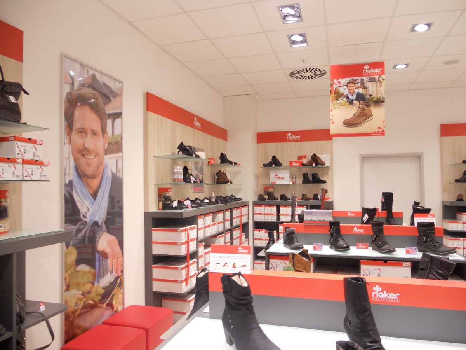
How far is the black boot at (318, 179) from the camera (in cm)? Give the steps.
Endpoints: (311, 181), (326, 181)
Physical span ≈ 25.4 cm
Span in the image = 326 - 311 = 15 px
Focal length ≈ 360 px
Depth = focal length * physical span / span in the image = 360 * 25.4 / 15 = 609.6 cm
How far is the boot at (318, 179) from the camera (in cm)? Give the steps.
Endpoints: (311, 181), (326, 181)
Physical span ≈ 25.4 cm
Span in the image = 326 - 311 = 15 px
Depth = focal length * physical span / span in the image = 360 * 25.4 / 15 = 609.6 cm
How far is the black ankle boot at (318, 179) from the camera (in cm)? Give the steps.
Endpoints: (311, 181), (326, 181)
Physical span ≈ 25.2 cm
Span in the image = 326 - 311 = 15 px
Depth = focal length * physical span / span in the image = 360 * 25.2 / 15 = 604.8 cm
